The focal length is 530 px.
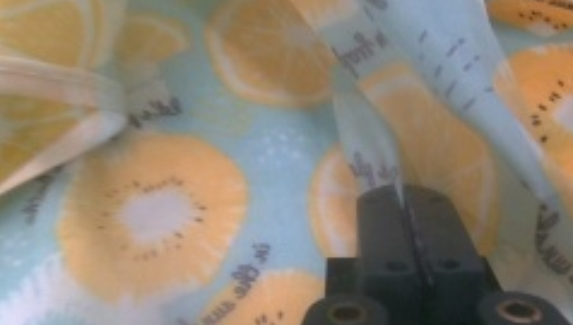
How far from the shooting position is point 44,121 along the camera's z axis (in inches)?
5.79

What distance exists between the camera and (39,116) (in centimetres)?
14.4

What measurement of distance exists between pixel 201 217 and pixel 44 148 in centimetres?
4.7

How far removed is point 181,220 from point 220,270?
21mm

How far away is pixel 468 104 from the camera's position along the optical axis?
113 mm

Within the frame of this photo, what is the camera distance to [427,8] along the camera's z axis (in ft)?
0.386

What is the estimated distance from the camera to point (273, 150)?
0.562 feet

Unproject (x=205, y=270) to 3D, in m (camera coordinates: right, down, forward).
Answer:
(-0.024, 0.033, 0.162)

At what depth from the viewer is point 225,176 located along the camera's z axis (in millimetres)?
171

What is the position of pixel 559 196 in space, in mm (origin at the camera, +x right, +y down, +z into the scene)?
(61, 7, 111)

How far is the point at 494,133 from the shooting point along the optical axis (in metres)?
0.111

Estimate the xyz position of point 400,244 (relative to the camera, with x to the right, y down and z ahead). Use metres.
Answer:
(0.020, 0.014, 0.088)

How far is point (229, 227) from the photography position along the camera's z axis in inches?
6.51

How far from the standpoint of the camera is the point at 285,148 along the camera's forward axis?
170 mm

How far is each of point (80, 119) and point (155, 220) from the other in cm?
3.7

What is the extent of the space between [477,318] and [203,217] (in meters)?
0.112
